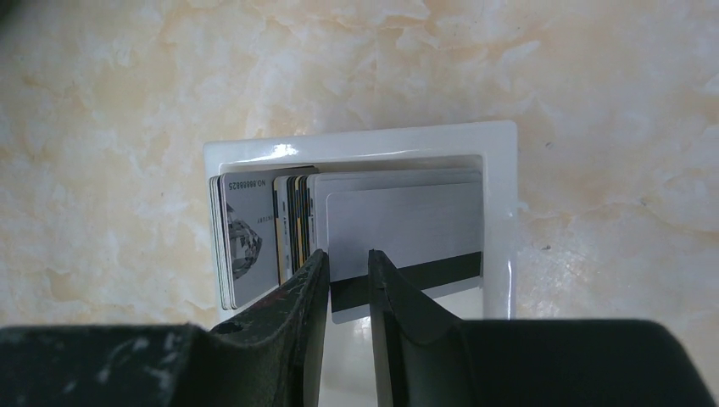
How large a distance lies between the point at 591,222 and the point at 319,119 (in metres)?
0.15

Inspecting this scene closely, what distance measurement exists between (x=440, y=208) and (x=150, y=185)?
212mm

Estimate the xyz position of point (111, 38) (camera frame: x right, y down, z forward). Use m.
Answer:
(-0.177, -0.119, 0.259)

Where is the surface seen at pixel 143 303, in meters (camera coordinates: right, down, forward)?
(-0.167, 0.075, 0.281)

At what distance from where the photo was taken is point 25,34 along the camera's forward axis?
285 millimetres

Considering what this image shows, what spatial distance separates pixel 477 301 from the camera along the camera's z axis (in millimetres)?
195

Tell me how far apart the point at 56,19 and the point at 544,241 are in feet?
1.21

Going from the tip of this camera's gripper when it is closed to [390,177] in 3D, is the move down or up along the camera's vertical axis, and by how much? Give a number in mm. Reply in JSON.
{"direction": "up", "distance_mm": 33}

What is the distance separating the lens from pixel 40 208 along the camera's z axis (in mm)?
305

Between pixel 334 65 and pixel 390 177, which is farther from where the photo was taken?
pixel 334 65

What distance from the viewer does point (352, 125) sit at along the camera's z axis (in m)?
0.21

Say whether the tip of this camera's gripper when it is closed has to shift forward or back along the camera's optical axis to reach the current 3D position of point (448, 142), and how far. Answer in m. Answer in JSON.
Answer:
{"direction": "forward", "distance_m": 0.026}

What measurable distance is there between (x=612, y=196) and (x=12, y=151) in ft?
1.44

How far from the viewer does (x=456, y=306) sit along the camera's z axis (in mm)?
197

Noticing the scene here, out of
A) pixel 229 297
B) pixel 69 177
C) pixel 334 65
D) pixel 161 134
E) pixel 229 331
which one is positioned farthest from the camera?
pixel 69 177

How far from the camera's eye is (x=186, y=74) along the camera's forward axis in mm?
242

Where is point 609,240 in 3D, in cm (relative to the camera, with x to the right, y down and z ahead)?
(12.1, 1.7, 17.6)

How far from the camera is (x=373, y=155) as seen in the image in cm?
17.9

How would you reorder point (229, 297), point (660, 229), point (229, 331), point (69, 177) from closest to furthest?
1. point (229, 331)
2. point (229, 297)
3. point (660, 229)
4. point (69, 177)

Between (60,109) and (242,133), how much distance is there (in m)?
0.17

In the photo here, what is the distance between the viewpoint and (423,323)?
76 millimetres

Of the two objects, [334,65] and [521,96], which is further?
[334,65]

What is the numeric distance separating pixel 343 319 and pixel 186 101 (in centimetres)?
18.6

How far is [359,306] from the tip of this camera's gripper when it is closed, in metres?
0.02

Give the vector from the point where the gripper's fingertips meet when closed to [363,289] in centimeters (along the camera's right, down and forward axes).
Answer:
(0.5, 1.4, 0.3)

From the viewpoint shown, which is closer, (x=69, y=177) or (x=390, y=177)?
(x=390, y=177)

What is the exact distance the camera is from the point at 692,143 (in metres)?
0.16
